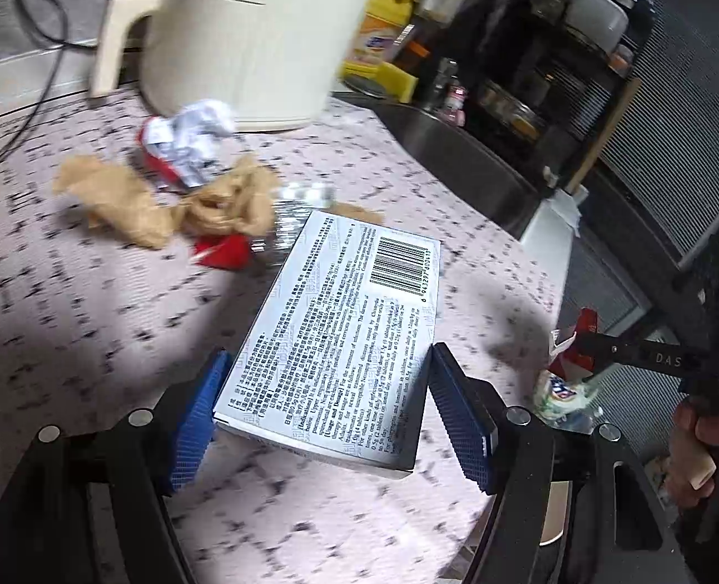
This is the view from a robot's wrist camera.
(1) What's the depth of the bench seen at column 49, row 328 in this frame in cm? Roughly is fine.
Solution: 12cm.
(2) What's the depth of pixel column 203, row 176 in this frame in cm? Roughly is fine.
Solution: 21cm.
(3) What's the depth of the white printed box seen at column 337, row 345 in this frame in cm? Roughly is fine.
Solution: 12cm.
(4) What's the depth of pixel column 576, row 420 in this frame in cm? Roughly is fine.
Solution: 95cm.
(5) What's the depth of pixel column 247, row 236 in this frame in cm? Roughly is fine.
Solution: 18cm.
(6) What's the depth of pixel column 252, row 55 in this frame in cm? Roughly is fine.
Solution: 23cm.
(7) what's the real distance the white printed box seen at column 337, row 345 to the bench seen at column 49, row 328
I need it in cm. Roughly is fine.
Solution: 15cm.
